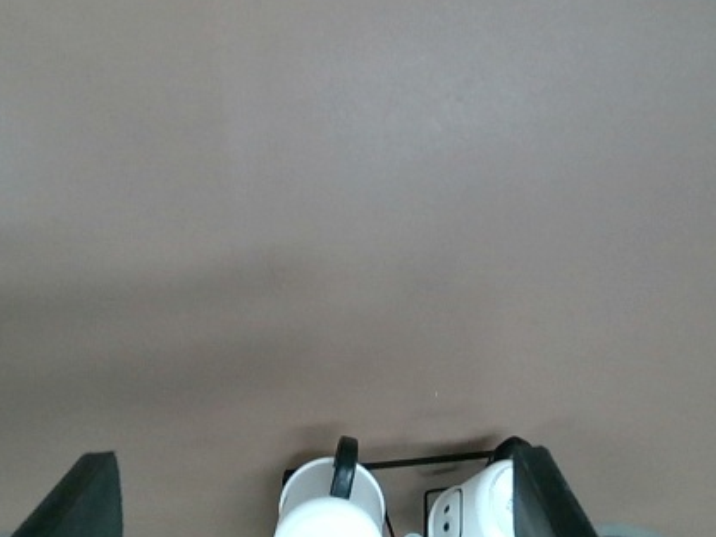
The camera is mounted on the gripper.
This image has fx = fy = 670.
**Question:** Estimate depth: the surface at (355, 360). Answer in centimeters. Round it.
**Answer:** 66 centimeters

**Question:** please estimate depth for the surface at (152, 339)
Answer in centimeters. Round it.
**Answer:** 65 centimeters

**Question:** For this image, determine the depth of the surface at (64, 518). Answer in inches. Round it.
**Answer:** 5 inches

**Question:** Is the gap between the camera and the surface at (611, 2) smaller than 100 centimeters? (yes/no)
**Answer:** yes

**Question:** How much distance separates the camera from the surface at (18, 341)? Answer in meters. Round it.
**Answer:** 0.65 meters

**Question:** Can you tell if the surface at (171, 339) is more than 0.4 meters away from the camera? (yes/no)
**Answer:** yes

